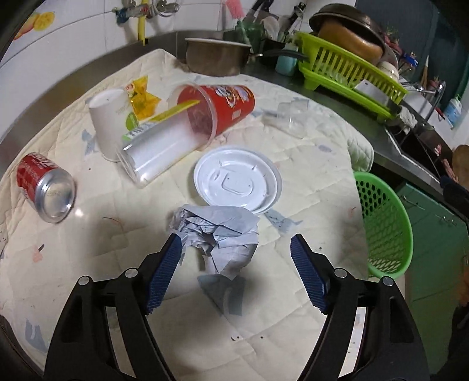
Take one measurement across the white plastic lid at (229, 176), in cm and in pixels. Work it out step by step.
Physical size: about 10.3 cm
Edges: (194, 169), (282, 188)
Size in the image = sqrt((282 - 194)^2 + (188 - 169)^2) = 90 px
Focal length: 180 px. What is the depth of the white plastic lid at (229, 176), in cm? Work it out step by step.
Depth = focal length * physical size / size in the image = 180 * 10.3 / 90 = 20.6 cm
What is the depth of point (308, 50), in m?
0.37
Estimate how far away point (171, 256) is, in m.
0.09
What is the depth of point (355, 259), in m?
0.17
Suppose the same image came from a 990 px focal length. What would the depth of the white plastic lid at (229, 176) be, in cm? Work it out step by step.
Depth = focal length * physical size / size in the image = 990 * 10.3 / 90 = 113.3 cm
